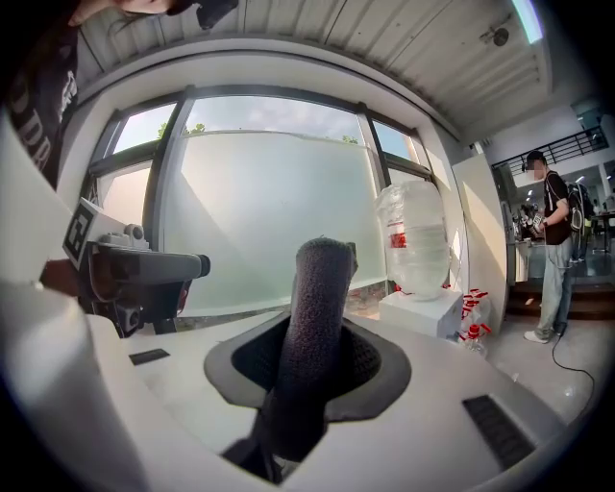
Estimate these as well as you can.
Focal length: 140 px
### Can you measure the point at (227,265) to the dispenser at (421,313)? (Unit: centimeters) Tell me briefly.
The distance from the point at (227,265) to the dispenser at (421,313) is 96.8 cm.

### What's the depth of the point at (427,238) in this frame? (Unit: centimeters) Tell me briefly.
Seen from the camera, the point at (427,238) lies at a depth of 42.9 cm.

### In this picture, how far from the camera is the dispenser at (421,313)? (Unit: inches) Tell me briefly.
In camera coordinates, the dispenser at (421,313) has a depth of 15.7 in.

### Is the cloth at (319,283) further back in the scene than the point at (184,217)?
no

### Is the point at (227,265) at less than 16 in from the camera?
no

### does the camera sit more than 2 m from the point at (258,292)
no

